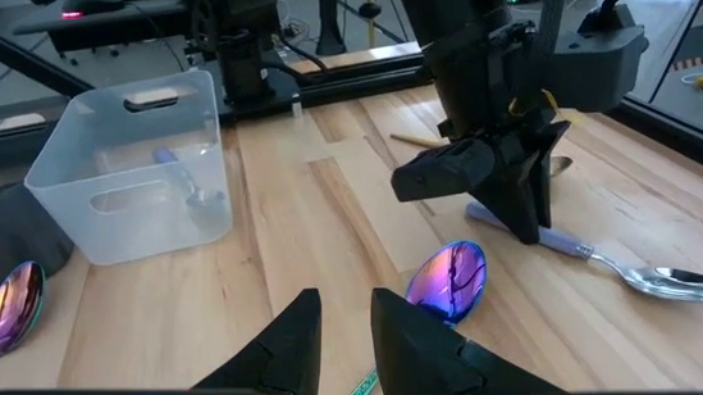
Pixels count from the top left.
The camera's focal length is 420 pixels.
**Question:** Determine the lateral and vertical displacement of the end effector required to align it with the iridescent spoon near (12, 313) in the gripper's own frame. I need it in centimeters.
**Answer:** Left by 21.6 centimeters / down by 9.5 centimeters.

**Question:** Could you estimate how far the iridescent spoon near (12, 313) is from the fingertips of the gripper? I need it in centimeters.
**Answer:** 27.8 centimeters.

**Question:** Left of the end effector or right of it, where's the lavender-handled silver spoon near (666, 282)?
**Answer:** Right.

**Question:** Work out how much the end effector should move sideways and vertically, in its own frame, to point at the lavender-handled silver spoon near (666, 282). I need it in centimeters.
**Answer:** Right by 21.3 centimeters / down by 6.6 centimeters.

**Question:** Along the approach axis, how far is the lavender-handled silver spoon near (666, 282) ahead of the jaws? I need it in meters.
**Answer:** 0.137 meters.

